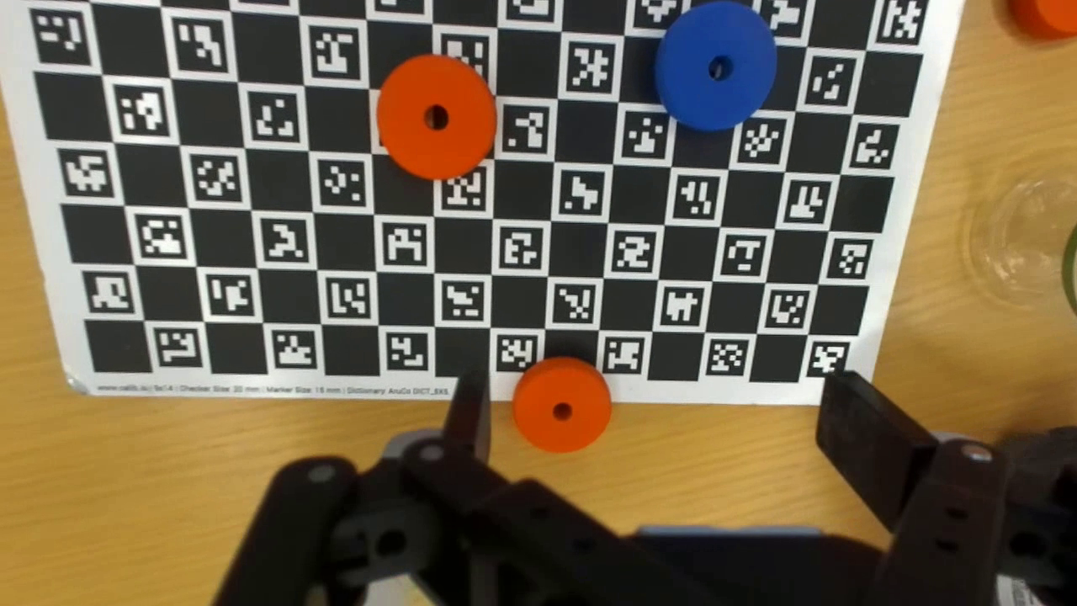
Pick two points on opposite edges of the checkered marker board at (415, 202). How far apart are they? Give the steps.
True size ≈ 29.9 cm
Edge pixels: (28, 202), (915, 202)
Apparent size = 915 − 28 = 887 px
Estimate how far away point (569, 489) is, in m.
0.254
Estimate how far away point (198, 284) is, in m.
0.212
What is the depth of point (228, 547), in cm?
25.1
